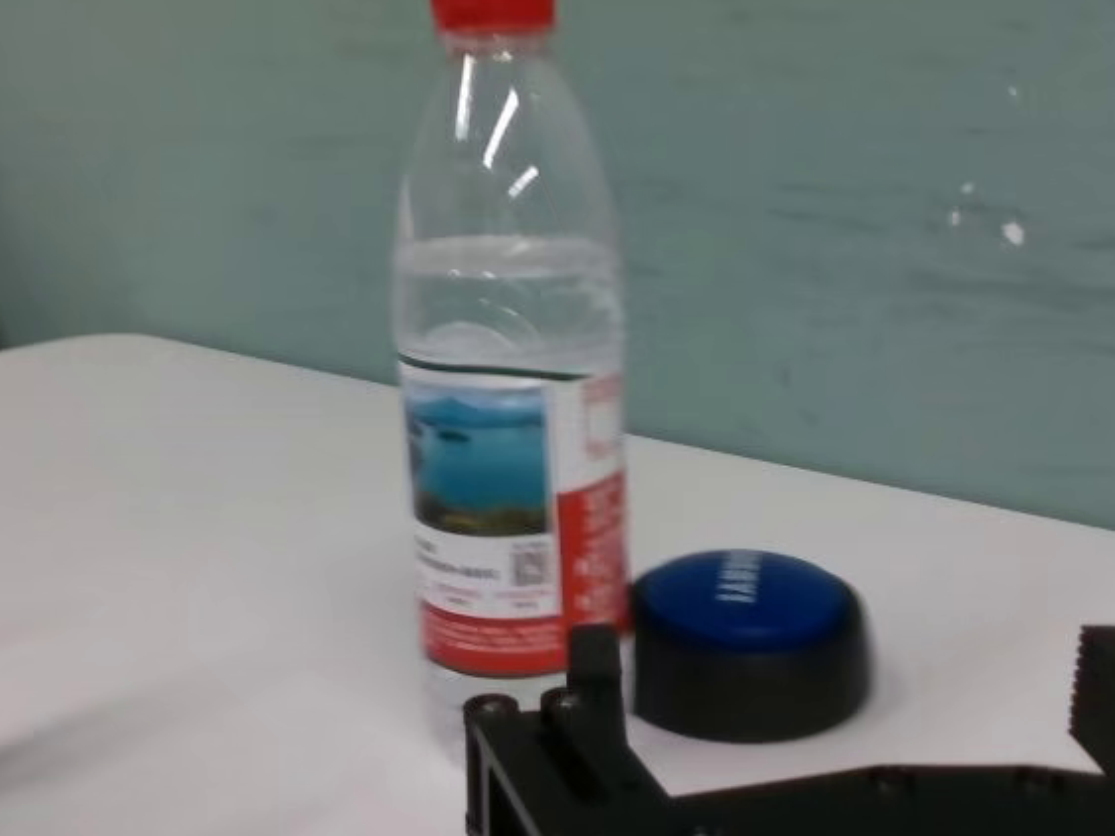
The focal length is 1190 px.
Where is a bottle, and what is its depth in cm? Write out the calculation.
Position in the image: (507, 256)
Edge pixels: (401, 369), (621, 366)
Apparent size = sqrt((621 - 401)^2 + (369 - 366)^2) = 220 px
Physical size ≈ 5.9 cm
Depth = focal length * physical size / apparent size = 1190 * 5.9 / 220 = 31.9 cm
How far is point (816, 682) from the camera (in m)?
0.366
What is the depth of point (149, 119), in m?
0.902
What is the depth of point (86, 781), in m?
0.360
